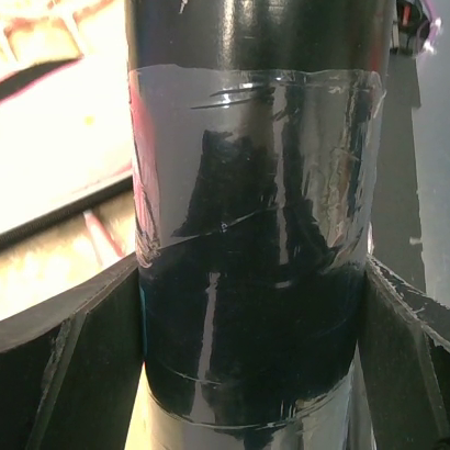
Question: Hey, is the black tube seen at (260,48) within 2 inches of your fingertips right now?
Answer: nope

